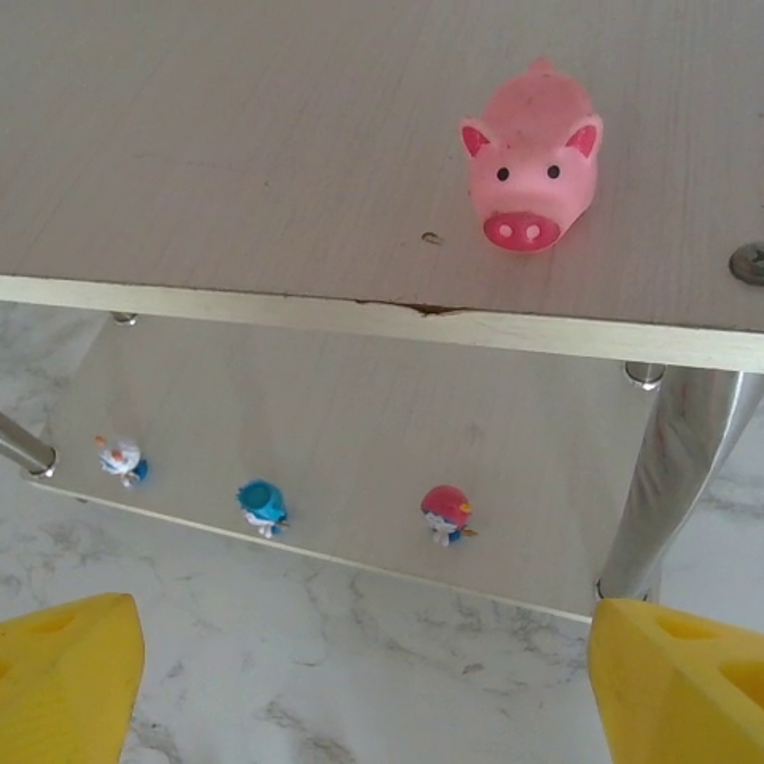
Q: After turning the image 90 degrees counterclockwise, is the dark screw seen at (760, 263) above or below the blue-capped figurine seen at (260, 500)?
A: Above.
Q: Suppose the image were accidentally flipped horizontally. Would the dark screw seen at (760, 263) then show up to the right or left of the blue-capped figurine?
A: Left.
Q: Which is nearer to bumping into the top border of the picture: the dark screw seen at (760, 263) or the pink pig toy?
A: The pink pig toy.
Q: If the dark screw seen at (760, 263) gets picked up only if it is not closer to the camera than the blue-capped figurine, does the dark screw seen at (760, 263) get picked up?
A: No.
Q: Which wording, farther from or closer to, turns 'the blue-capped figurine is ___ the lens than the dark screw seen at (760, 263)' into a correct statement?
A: Farther from.
